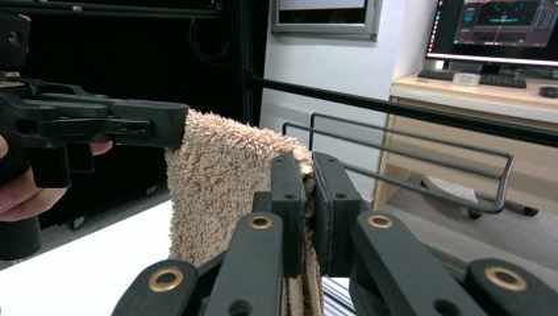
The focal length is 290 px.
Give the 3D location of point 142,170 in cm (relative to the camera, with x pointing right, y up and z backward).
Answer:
(-76.6, -7.2, -161.0)

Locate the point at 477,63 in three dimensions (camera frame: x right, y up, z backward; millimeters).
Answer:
(998, 472, -1426)

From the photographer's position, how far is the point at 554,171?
3.498ft

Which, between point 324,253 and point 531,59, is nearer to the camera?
point 324,253

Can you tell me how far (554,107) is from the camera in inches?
38.98

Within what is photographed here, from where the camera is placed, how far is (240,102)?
5.120 feet

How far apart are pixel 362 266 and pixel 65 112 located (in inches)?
6.55

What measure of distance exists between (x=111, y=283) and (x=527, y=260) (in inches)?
66.16

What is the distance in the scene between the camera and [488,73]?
4.860 ft

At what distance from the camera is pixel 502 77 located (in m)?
1.379

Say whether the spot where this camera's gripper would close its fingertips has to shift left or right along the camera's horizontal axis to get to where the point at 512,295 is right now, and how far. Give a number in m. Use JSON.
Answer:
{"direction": "right", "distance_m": 0.032}

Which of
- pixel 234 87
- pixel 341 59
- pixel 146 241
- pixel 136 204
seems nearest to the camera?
pixel 146 241

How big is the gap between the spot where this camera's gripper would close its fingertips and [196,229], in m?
0.112

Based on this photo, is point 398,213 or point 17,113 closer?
point 17,113

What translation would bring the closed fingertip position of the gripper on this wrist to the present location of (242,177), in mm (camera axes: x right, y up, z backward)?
(-30, -5, -57)

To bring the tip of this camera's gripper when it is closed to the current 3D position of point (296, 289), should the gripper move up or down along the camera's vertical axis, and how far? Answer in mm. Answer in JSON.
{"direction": "down", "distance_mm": 35}

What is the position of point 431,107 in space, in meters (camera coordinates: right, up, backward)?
(0.664, 0.219, -1.240)

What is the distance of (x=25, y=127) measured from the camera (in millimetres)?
145

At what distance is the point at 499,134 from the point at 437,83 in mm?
510

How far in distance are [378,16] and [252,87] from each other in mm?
695

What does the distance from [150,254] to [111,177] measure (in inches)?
47.35

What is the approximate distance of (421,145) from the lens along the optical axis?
1.366 metres

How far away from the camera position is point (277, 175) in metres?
0.091

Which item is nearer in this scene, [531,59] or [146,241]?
[146,241]

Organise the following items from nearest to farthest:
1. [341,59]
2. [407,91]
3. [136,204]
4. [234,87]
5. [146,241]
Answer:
[146,241], [407,91], [341,59], [234,87], [136,204]

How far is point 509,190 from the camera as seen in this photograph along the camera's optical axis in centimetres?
117.7

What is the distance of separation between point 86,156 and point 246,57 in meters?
1.380
